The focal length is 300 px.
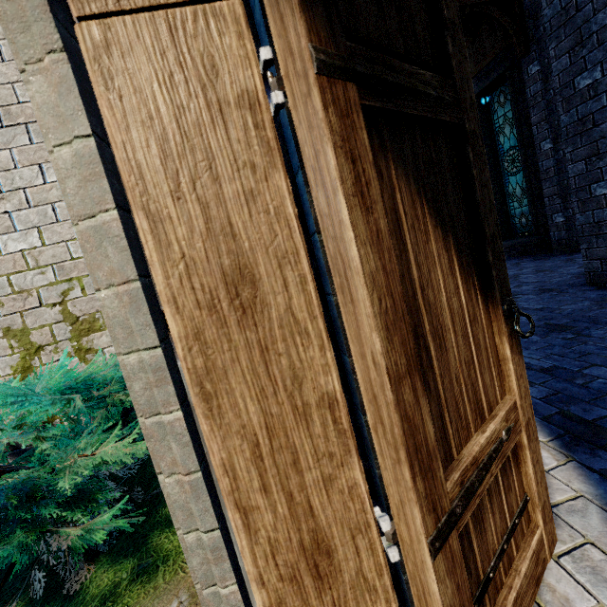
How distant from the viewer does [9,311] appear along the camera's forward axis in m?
3.00

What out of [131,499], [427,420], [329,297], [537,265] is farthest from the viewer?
[537,265]

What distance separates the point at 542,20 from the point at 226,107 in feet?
36.3

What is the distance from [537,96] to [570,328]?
310 inches

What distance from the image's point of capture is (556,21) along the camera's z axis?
169 inches

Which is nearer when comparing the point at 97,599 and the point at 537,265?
the point at 97,599

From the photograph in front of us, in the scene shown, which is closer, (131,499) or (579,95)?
(131,499)

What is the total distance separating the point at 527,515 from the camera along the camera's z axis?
4.02ft

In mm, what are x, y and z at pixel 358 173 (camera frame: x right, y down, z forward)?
(126, -295, 688)

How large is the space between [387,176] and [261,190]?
35 centimetres

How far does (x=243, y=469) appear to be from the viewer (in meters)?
0.75

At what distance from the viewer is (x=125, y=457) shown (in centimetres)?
186

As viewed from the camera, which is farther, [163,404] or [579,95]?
[579,95]

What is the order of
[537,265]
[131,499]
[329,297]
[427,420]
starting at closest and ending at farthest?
[427,420] < [329,297] < [131,499] < [537,265]

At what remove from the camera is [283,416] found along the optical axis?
0.76 m

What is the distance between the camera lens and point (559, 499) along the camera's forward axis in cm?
149

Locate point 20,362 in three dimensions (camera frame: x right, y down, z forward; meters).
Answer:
(-2.85, 0.60, 3.05)

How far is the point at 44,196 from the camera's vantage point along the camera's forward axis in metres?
2.98

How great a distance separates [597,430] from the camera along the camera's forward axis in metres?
1.87

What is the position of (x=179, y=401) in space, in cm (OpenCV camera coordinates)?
(-34, 27, 83)

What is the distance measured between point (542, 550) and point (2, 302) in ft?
14.5

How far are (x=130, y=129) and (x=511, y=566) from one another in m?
1.81

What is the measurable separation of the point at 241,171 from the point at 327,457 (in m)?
0.74
